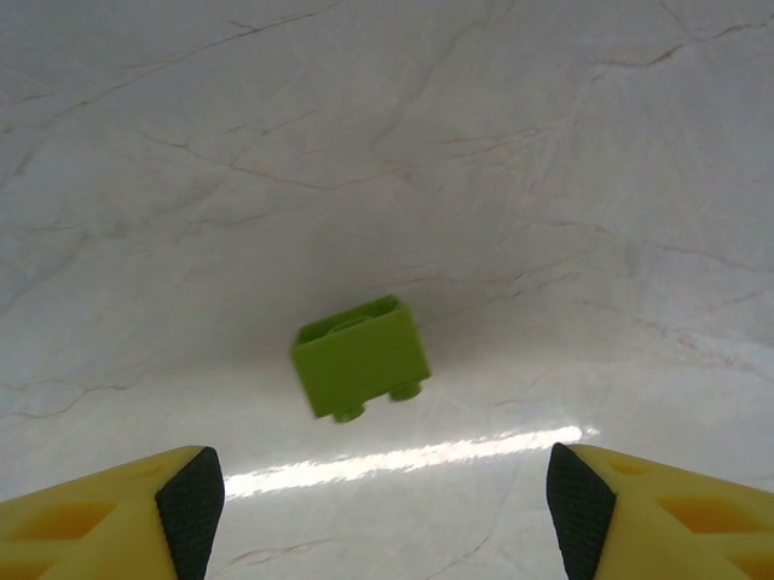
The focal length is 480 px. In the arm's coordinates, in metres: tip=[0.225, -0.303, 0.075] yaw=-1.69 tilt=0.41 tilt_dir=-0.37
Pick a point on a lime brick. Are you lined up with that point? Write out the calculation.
Lime brick: pixel (359, 355)
Where the gripper would land: (370, 420)
Offset right in the picture ≈ -0.003 m
Offset up in the picture ≈ 0.019 m
Picture right, in the arm's axes = (cos(yaw), sin(yaw)) = (cos(-1.69), sin(-1.69)) = (-0.119, -0.993)
Picture up, in the arm's axes = (-sin(yaw), cos(yaw)) = (0.993, -0.119)
Move = offset right × picture right + offset up × picture up = -0.003 × (-0.119, -0.993) + 0.019 × (0.993, -0.119) = (0.019, 0.001) m
New position = tip + move = (0.225, -0.303) + (0.019, 0.001) = (0.244, -0.302) m
Distance to move = √(0.019² + 0.001²) = 0.019 m
Lined up (within 0.02 m)? 0.019 < 0.02, so yes
